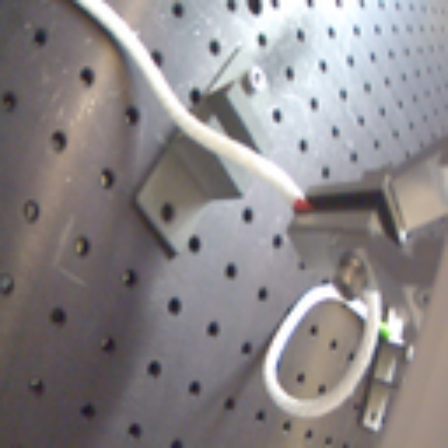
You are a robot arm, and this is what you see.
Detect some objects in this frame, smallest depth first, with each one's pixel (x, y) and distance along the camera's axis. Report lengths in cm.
1. white cable: [162, 92], 15.3 cm
2. gray metal bracket: [187, 176], 17.1 cm
3. silver screw: [253, 78], 18.8 cm
4. gray metal bracket: [390, 358], 27.7 cm

